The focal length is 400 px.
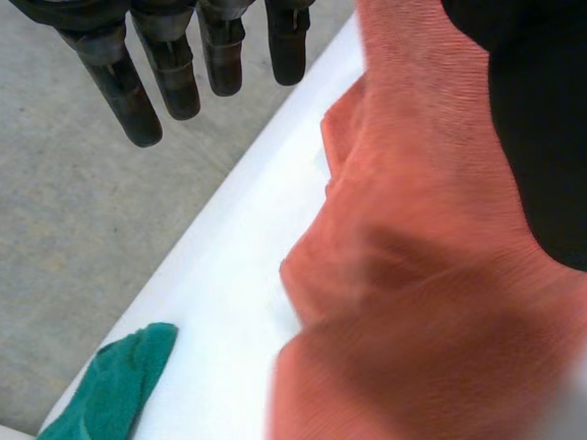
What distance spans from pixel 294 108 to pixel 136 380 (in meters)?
0.507

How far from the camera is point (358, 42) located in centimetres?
68.1

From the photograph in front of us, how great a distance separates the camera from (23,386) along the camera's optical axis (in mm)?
657

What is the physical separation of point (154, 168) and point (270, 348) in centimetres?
49.7

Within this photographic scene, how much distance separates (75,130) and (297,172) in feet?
1.302

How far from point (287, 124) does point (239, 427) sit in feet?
1.657

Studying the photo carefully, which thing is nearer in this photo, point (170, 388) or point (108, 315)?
point (170, 388)

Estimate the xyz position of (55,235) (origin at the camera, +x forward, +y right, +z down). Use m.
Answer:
(0.657, -0.392, 0.026)

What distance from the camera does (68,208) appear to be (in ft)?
2.172

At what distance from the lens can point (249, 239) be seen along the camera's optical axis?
1.606 feet

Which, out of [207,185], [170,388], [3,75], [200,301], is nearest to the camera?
[170,388]

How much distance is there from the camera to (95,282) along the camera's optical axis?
691 millimetres

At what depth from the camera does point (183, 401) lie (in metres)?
0.364

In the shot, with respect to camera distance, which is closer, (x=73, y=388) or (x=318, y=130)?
(x=318, y=130)

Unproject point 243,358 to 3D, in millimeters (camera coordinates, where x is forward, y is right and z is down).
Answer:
(342, -43, 119)

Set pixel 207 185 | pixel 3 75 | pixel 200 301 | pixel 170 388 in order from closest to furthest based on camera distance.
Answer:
pixel 170 388, pixel 200 301, pixel 3 75, pixel 207 185

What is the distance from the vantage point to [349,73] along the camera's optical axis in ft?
1.990

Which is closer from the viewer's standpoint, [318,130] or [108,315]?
[318,130]

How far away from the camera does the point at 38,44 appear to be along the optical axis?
622mm

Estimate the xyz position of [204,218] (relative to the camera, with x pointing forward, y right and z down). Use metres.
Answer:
(0.709, -0.156, -0.002)

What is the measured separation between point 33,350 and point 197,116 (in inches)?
19.29

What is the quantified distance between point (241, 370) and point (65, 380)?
20.44 inches

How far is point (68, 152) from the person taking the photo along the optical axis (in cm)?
65.4
